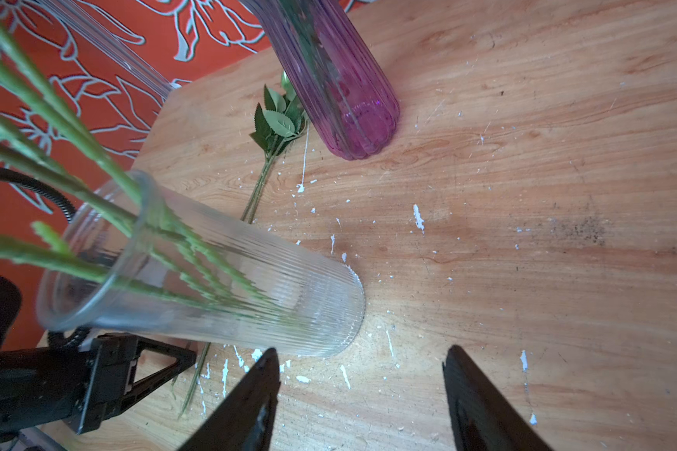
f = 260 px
Counting only the direction the gripper points, the purple vase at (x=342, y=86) is ahead of the jaw tips by 0.22m.
In the end effector frame, the vertical misalignment between the approach axis and the purple vase is 0.07m up.
